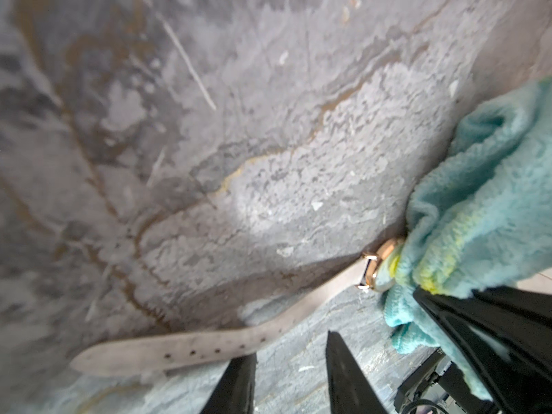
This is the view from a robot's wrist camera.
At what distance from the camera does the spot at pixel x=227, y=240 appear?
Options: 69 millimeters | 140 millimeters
69 millimeters
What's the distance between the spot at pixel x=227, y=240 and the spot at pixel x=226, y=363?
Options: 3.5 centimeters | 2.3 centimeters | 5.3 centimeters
5.3 centimeters
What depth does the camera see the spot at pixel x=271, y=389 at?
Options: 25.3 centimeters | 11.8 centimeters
11.8 centimeters
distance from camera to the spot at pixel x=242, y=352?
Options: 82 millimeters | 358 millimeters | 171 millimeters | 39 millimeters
82 millimeters
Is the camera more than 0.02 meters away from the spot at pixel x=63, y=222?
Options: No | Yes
Yes
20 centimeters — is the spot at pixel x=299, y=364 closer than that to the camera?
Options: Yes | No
Yes
